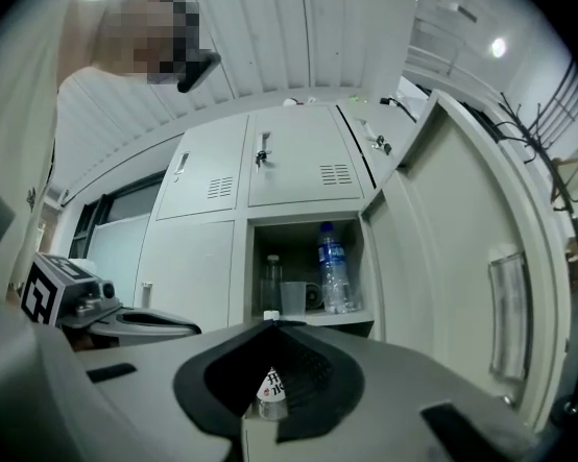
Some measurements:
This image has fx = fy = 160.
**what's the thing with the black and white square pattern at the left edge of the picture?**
it's a block-like part with a printed square marker on it.

**Of the locker at 306,269 and the spot at pixel 359,181, which sits deeper in the scene?**
the locker at 306,269

**Say which is more distant from the camera: the spot at pixel 361,324 or the spot at pixel 159,118.**
the spot at pixel 159,118

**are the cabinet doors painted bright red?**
no, they're a pale whitish grey.

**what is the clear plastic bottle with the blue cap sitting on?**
it's sitting on a shelf inside the open cabinet.

